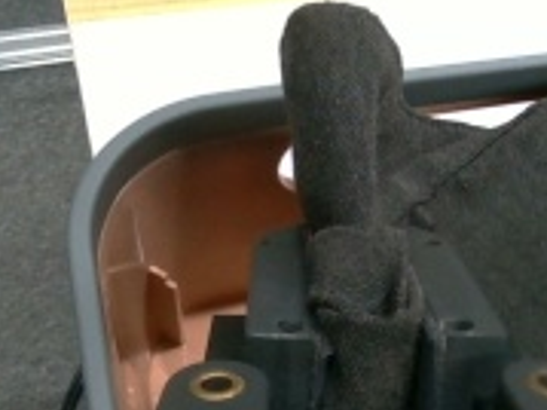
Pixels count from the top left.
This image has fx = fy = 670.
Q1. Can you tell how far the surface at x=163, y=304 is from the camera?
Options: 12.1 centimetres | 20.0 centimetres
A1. 20.0 centimetres

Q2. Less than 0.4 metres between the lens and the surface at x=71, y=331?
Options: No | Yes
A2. No

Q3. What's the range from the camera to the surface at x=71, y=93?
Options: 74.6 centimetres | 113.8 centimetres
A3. 113.8 centimetres

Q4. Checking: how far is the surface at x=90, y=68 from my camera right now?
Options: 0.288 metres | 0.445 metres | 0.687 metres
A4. 0.288 metres

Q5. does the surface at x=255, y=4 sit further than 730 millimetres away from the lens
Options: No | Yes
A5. No

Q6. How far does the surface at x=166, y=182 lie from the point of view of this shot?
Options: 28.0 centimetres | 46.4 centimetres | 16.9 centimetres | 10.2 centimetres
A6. 16.9 centimetres

